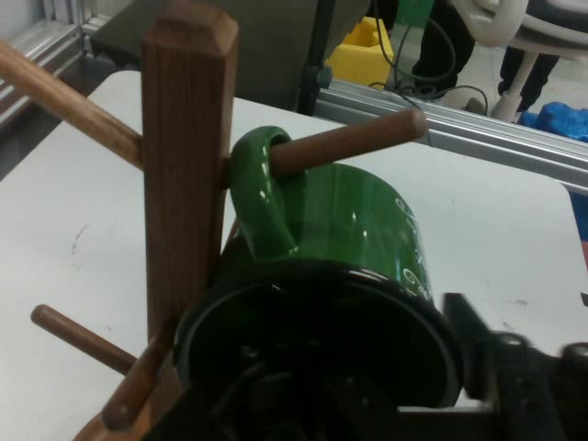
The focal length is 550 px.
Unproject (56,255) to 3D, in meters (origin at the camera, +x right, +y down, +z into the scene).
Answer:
(-0.210, 0.032, 0.493)

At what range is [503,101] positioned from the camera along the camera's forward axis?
1611 millimetres

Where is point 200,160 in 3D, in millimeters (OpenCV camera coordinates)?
(-24, -15, 143)

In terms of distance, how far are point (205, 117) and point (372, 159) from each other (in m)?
0.566

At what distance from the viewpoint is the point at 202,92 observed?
5.16 inches

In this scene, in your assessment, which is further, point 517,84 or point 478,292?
point 517,84

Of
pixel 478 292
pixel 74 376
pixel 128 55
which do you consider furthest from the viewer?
pixel 128 55

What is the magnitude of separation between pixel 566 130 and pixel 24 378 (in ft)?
3.016

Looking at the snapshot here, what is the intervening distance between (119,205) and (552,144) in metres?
0.676

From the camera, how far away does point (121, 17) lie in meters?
0.879

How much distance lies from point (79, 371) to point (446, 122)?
67.1 centimetres

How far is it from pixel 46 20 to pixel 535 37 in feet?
3.383

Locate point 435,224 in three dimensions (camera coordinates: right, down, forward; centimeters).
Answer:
(15.6, 0.5, 61.5)

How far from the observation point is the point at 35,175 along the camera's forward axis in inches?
22.17

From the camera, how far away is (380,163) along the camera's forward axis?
681mm

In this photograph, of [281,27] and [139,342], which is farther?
[281,27]

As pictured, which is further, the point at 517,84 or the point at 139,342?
the point at 517,84

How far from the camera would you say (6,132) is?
706mm

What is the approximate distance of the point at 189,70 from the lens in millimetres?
128

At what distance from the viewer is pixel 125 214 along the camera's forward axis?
1.790ft

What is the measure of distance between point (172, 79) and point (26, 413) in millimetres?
341

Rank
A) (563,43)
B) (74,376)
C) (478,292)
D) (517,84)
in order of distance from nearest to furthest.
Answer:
(74,376)
(478,292)
(563,43)
(517,84)

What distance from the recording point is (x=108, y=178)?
580mm
